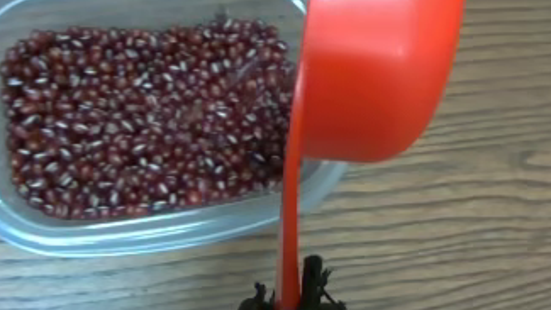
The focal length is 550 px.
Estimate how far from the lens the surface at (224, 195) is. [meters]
Maybe 0.265 m.
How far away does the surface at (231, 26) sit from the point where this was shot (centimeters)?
Around 27.9 cm.
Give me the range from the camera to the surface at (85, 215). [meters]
The surface at (85, 215) sits about 0.245 m away.
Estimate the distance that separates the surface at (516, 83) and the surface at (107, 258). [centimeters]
roughly 26.8 cm
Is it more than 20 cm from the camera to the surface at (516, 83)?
Yes.
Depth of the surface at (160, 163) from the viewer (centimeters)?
Around 26.4 cm.
